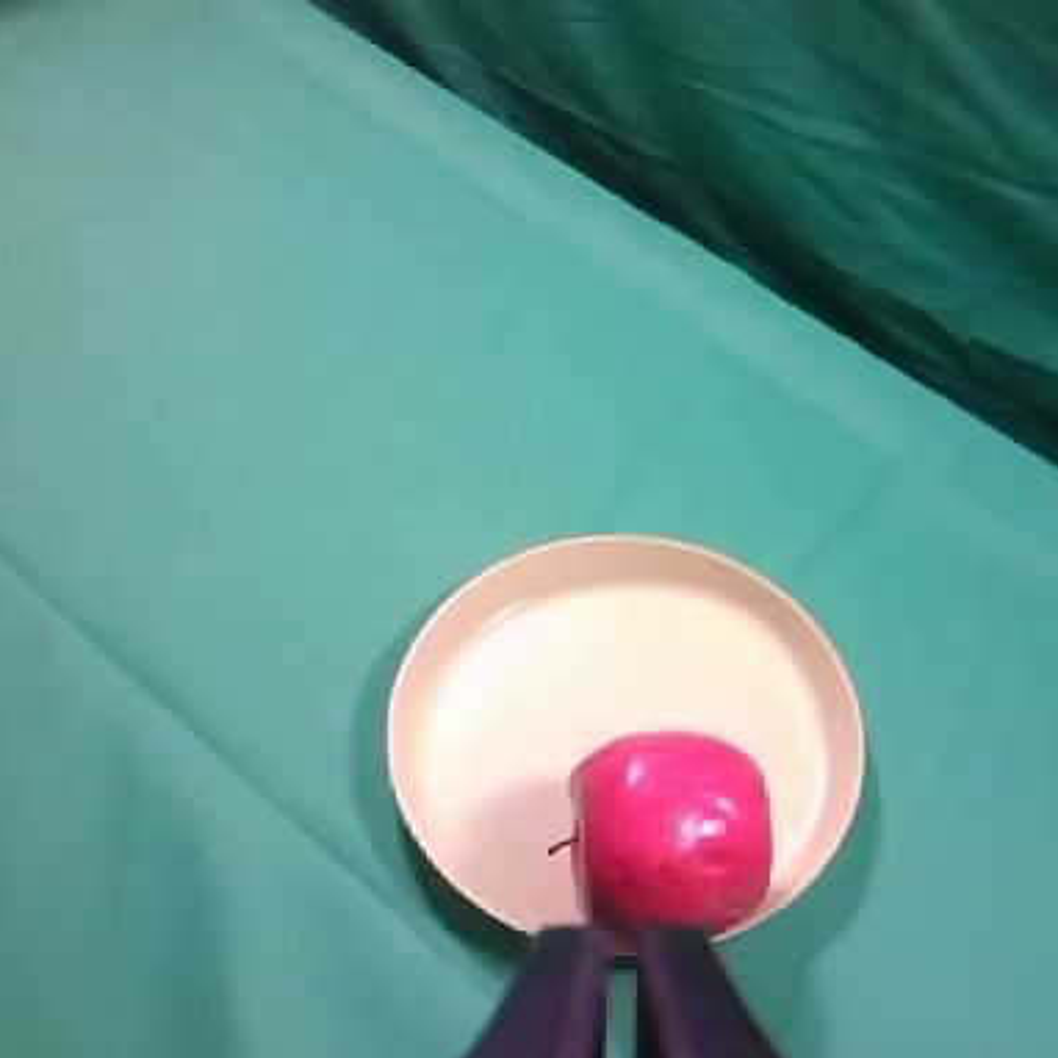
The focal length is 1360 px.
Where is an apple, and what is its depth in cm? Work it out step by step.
Position in the image: (674, 846)
Endpoints: (577, 832), (771, 832)
Size in pixels = 771 - 577 = 194 px
True size ≈ 6.4 cm
Distance = focal length · true size / size in pixels = 1360 · 6.4 / 194 = 44.9 cm
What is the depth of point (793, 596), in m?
0.590
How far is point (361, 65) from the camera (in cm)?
77.3
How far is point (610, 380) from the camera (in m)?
0.654
